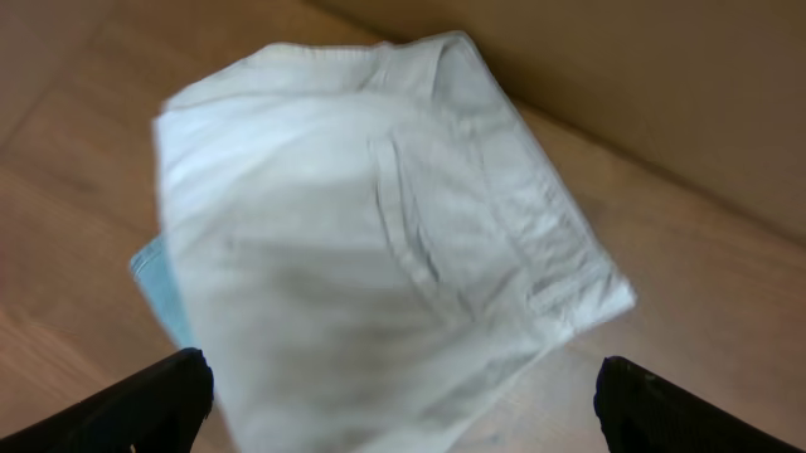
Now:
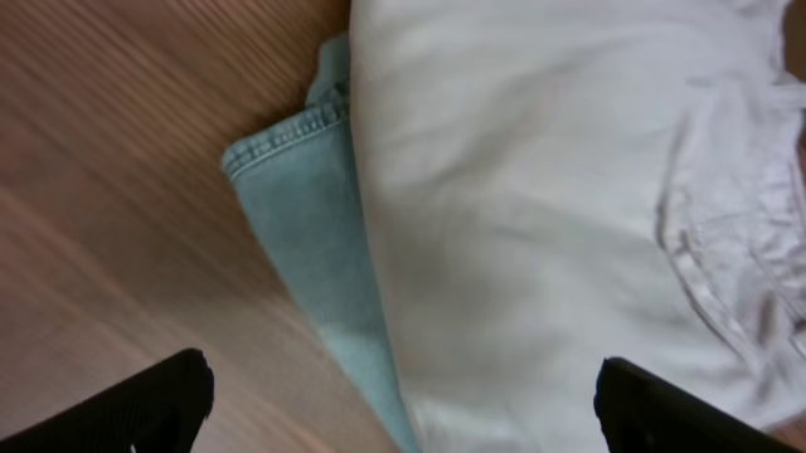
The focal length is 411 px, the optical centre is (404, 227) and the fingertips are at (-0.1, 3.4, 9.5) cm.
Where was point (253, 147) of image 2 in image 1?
[141, 256]
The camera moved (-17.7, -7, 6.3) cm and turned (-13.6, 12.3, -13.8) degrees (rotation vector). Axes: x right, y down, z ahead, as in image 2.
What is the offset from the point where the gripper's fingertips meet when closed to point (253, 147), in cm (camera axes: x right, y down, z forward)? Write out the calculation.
In image 1: (141, 256)
Lens distortion: small
With the camera's turn undone = (141, 256) rotated by (13.6, -12.3, 13.8) degrees = (-4, 63)
Shift in x = -4 - 253 = -257 px
Pixels from centre = -4 - 404 = -408 px
Depth = (focal length * move right - pixels from centre * move ahead) / shift = (411 * (-17.7) - (-408) * 6.3) / (-257) = (-7274.7 - (-2570.4)) / (-257) = -4704.3 / (-257) = 18.3 cm
Right of the camera = (x - centre x) * depth / focal length = (253 - 404) * 18.3 / 411 = -6.7 cm
Down from the camera = (y - centre y) * depth / focal length = (147 - 227) * 18.3 / 411 = -3.6 cm
Offset = (right, down, depth) - fingertips = (-6.7, -3.6, 18.3) - (-0.1, 3.4, 9.5) = (-6.6, -7.0, 8.8) cm
Between the fingers? no
